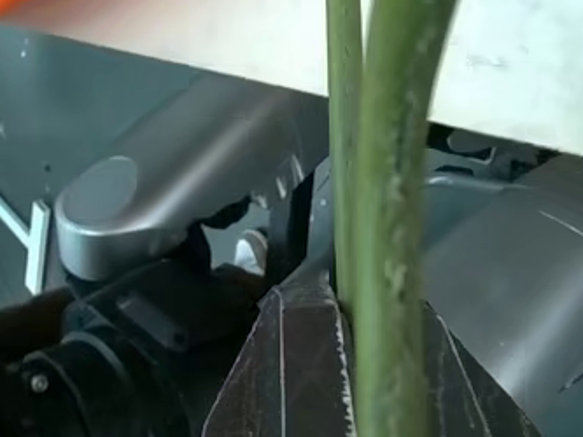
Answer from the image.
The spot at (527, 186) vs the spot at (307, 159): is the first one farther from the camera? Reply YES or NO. NO
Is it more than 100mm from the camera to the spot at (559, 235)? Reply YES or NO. YES
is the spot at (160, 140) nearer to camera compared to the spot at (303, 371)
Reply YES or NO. NO
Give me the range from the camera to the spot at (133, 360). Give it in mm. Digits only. 313
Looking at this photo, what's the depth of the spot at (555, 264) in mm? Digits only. 348
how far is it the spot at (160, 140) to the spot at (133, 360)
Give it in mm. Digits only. 214
